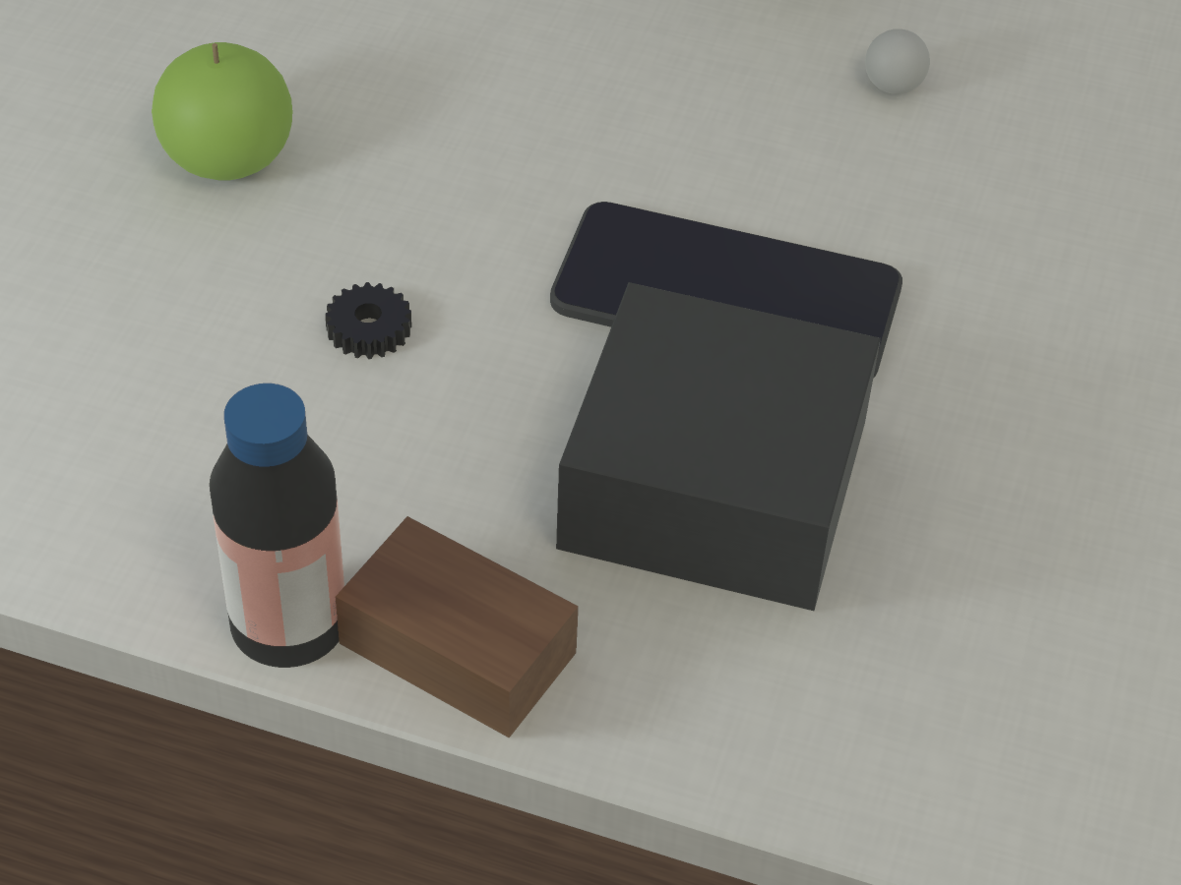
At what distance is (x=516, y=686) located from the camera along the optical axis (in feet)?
2.924

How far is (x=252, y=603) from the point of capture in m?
0.900

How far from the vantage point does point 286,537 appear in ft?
2.846

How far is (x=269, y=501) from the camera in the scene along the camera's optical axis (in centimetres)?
85.7

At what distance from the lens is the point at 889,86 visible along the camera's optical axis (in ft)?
3.800

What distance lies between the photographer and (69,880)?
184.9 centimetres

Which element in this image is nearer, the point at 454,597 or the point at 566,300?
the point at 454,597

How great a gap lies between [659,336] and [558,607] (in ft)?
0.443

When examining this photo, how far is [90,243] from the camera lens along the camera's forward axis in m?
1.085

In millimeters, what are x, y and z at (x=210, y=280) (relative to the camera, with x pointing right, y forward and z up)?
(-178, 1072, 76)

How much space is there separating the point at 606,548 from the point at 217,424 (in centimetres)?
18.6

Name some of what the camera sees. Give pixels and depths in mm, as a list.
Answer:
- gear (373, 332): 1040 mm
- block (458, 625): 907 mm

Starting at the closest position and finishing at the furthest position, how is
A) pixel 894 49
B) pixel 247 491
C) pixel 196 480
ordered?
1. pixel 247 491
2. pixel 196 480
3. pixel 894 49

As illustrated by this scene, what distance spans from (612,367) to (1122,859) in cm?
28.7

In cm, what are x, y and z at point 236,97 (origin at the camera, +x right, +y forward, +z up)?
(-16.5, 107.2, 16.1)

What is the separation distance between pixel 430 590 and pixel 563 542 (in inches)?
2.95

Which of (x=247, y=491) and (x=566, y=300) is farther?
(x=566, y=300)

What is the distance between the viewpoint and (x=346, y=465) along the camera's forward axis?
1.001 meters
